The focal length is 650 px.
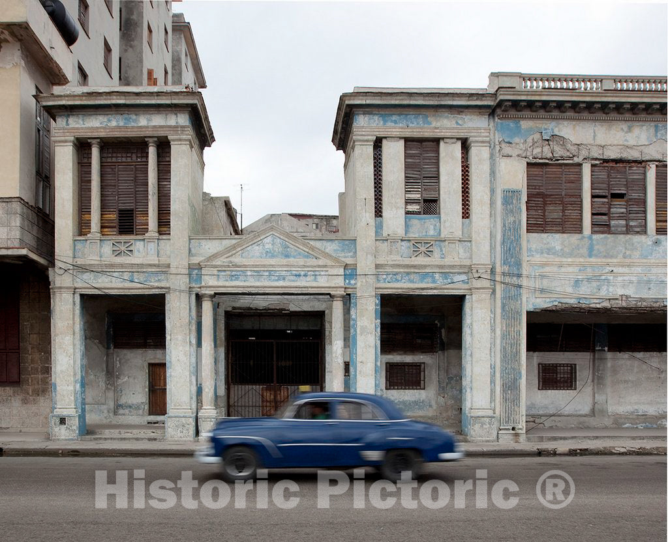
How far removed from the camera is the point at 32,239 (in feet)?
54.3

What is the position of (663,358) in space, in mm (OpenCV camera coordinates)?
(9896, 2633, 19531)

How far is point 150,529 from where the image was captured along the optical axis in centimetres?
780

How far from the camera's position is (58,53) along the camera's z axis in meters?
18.0

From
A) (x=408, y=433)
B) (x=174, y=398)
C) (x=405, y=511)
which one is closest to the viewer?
(x=405, y=511)

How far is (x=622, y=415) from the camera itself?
19.2 m

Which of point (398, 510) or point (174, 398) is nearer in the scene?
point (398, 510)

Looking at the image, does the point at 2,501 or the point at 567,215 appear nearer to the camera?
the point at 2,501

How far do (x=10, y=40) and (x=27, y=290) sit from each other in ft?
21.8

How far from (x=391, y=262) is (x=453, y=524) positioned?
9.38 m

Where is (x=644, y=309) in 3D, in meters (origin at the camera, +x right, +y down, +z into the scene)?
(8.14, 1.00, 17.05)

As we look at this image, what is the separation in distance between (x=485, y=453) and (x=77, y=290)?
428 inches

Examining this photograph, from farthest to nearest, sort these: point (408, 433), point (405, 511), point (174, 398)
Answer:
point (174, 398), point (408, 433), point (405, 511)

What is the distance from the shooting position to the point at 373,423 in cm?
1059

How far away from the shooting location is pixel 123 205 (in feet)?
56.3

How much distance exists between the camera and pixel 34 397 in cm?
1808

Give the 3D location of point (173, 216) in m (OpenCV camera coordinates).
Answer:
(-4.17, -1.41, 16.86)

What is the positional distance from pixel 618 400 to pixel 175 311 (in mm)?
13043

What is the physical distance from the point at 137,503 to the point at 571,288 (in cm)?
1222

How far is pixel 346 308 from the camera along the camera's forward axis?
61.3 ft

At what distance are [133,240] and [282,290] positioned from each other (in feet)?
13.5

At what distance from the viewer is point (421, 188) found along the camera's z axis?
17188 mm

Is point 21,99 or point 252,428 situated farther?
point 21,99
